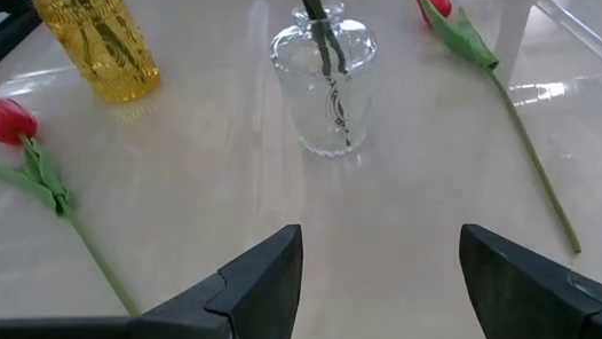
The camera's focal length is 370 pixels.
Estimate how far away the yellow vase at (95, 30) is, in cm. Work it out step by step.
Physical size ≈ 6.5 cm
Opposite edges: (65, 51), (128, 9)
Apparent size = √((128 − 65)² + (51 − 9)²) = 76 px
Depth = focal length × physical size / apparent size = 370 × 6.5 / 76 = 31.6 cm
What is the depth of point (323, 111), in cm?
23.6
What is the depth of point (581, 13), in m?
0.416
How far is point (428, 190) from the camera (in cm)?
25.8
